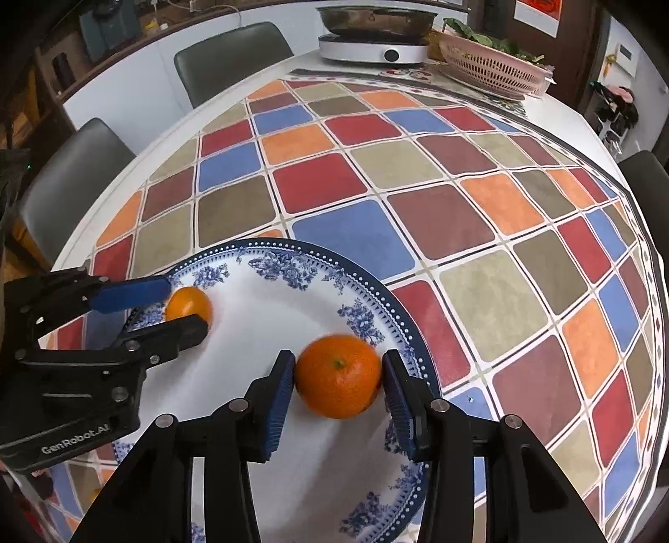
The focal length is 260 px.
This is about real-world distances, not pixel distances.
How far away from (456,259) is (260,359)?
14.3 centimetres

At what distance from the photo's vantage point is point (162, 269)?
0.582 ft

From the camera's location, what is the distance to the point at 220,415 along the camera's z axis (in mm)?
70

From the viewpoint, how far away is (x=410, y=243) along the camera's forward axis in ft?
0.57

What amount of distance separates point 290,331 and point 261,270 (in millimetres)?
44

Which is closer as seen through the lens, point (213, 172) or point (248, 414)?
point (248, 414)

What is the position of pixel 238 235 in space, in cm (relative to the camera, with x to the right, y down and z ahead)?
(-7.7, -4.0, 18.6)

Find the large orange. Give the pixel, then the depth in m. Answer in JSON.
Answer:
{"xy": [338, 376], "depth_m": 0.103}

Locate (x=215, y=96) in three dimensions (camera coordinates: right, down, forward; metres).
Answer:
(-0.246, -0.384, 0.367)

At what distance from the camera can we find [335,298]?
0.480ft

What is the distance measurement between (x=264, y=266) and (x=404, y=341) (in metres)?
0.10

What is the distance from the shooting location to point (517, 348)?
0.440 feet

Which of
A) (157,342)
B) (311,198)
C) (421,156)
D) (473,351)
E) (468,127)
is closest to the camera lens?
(157,342)

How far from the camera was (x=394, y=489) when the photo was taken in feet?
0.32

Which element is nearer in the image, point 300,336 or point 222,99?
point 300,336

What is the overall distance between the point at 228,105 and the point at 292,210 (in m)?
0.31

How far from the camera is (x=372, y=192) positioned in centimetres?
19.7

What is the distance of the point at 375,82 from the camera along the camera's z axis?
0.33 meters
